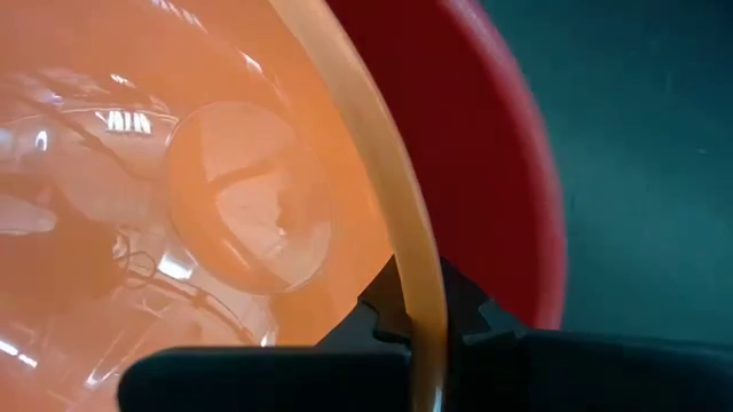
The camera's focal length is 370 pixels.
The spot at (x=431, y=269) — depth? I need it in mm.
Approximately 74mm.
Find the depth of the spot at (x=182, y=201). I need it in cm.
Somewhere near 14.9cm.
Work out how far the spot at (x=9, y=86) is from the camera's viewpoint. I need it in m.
Estimated at 0.138m.
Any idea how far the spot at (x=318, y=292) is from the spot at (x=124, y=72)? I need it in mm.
Roughly 112mm in a straight line.
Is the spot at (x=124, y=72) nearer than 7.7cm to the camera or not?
No
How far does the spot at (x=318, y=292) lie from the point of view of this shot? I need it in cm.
That's 14.6cm.
